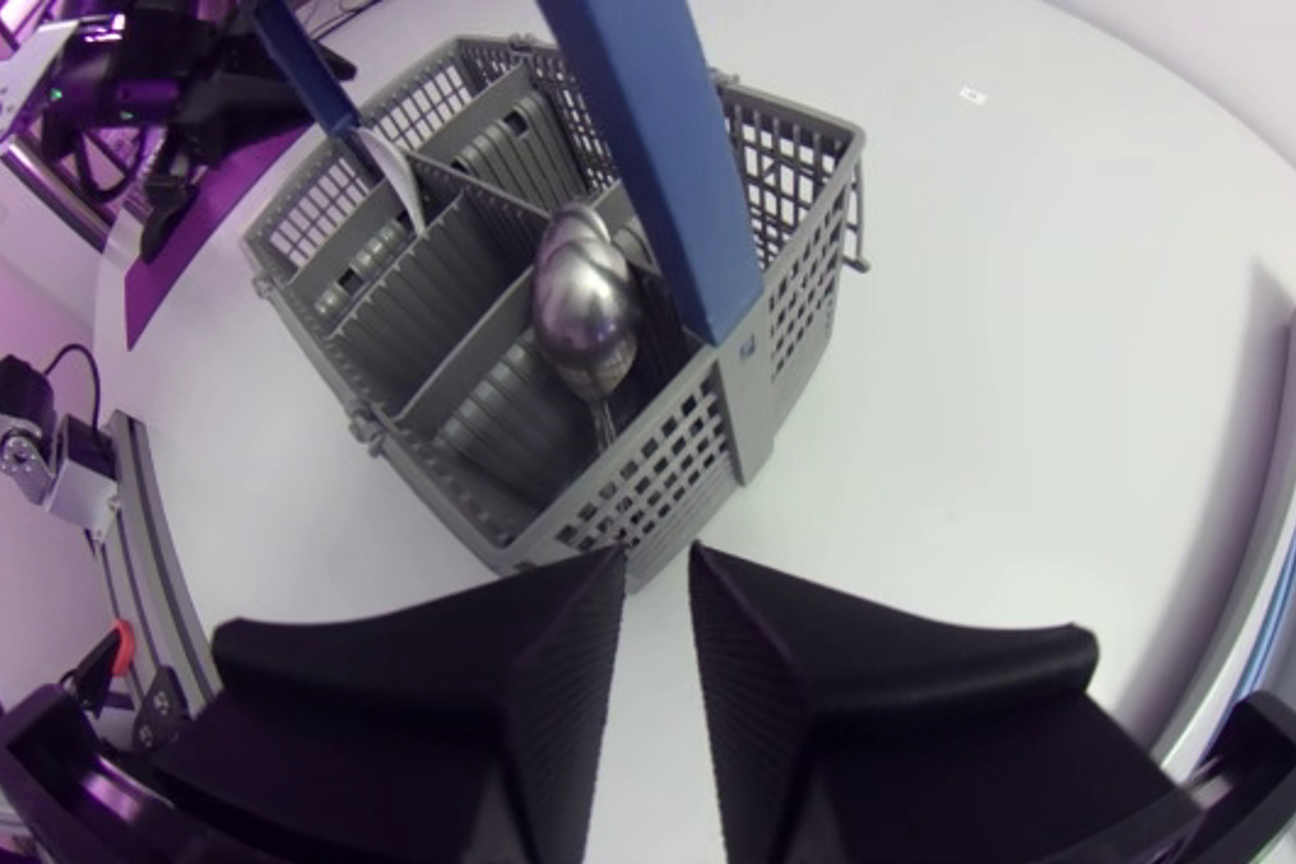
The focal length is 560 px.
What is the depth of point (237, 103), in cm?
18.3
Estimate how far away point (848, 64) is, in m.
0.326
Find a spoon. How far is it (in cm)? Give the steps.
Pixel: (584, 308)
Edges: (540, 341), (635, 341)
Span in pixels = 635 − 540 = 95 px
Physical span ≈ 2.5 cm
Distance from the camera = focal length × physical span / span in pixels = 560 × 2.5 / 95 = 14.7 cm
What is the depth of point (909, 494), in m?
0.210
